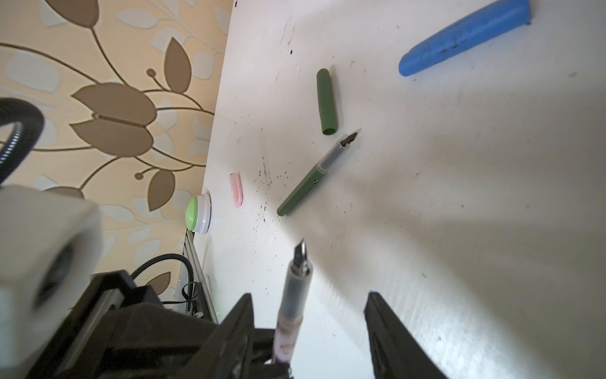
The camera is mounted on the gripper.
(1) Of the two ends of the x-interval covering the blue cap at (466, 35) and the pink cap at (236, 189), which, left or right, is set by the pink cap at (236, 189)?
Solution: Left
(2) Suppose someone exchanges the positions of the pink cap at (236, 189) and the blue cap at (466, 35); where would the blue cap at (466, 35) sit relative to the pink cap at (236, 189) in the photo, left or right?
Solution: Left
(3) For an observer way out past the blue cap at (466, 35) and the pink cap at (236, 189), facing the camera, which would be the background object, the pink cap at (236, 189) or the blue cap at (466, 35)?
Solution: The blue cap
